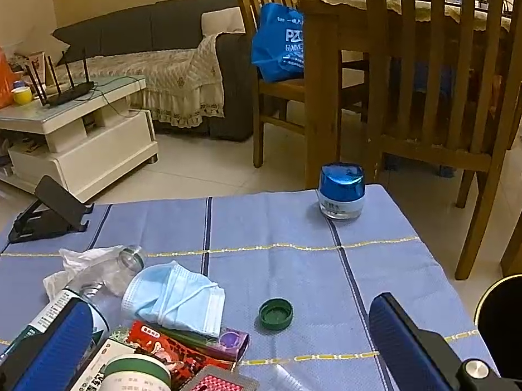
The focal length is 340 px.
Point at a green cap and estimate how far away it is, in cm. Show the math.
Position in the image: (275, 313)
Edge pixels: (258, 315), (293, 315)
Size in the image = 293 - 258 = 35 px
Actual size ≈ 3.3 cm
Depth = focal length · actual size / size in the image = 340 · 3.3 / 35 = 32.1 cm
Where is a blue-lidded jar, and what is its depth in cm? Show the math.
Position in the image: (340, 190)
Edge pixels: (341, 163), (341, 220)
Size in the image = 220 - 163 = 57 px
Actual size ≈ 7.7 cm
Depth = focal length · actual size / size in the image = 340 · 7.7 / 57 = 45.9 cm
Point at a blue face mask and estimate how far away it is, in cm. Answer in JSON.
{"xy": [175, 297], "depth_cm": 30.9}
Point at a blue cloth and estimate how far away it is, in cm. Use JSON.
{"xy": [310, 265], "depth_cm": 38.2}
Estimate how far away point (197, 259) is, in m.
0.41
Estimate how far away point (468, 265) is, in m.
0.83
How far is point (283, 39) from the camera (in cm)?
127.2
